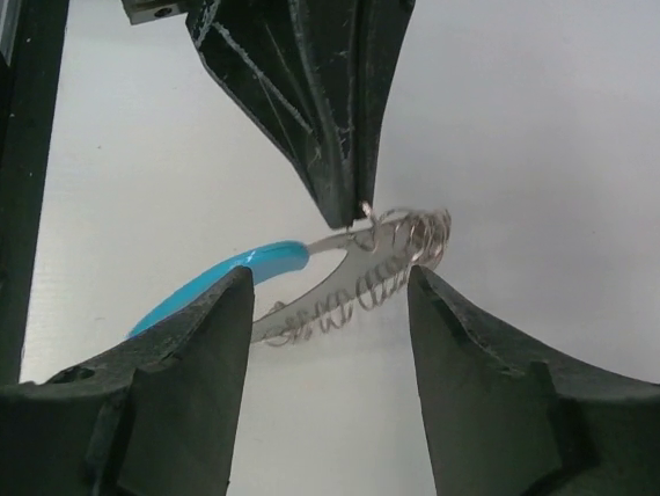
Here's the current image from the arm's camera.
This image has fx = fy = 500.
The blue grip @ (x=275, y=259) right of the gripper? no
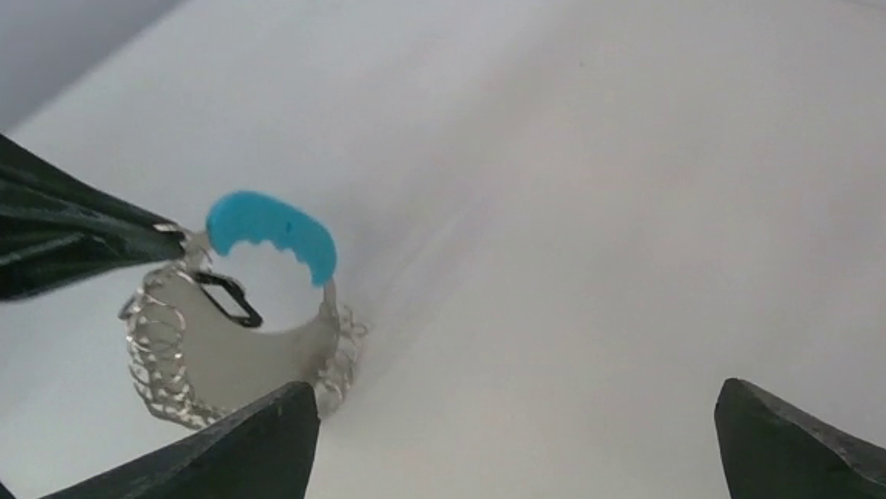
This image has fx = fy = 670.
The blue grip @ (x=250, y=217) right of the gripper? no
